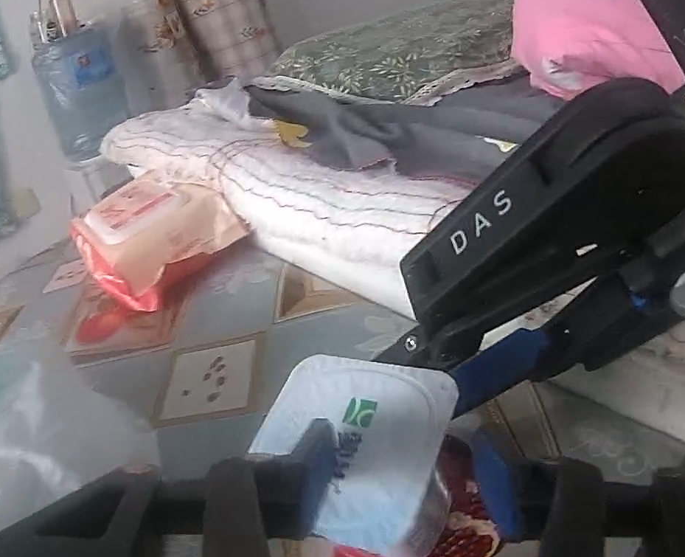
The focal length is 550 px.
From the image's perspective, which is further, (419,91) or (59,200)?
(59,200)

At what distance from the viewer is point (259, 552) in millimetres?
70

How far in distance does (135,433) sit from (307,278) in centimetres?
18.3

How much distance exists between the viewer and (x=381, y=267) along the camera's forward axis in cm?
32.6

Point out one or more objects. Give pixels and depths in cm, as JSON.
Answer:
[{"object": "folded white blanket", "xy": [325, 195], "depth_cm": 37.0}, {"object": "grey garment", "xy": [399, 128], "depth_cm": 46.1}, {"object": "pink wipes pack", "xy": [148, 232], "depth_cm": 41.4}]

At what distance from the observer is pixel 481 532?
191 millimetres

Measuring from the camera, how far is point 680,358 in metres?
0.19

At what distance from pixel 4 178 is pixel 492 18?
1610 millimetres

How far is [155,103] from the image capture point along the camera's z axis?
1774mm

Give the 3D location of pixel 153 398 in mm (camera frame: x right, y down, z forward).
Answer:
(-117, 72, 319)

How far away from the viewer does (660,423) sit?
0.20 m

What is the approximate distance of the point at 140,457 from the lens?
22.1cm

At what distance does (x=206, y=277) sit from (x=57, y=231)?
161.0cm

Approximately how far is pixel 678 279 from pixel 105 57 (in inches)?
70.04

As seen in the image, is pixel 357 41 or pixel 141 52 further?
pixel 141 52

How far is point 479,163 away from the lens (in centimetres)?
39.2

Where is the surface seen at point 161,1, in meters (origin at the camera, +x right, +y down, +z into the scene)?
(-0.640, -0.939, 1.647)

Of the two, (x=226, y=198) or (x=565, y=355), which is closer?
(x=565, y=355)
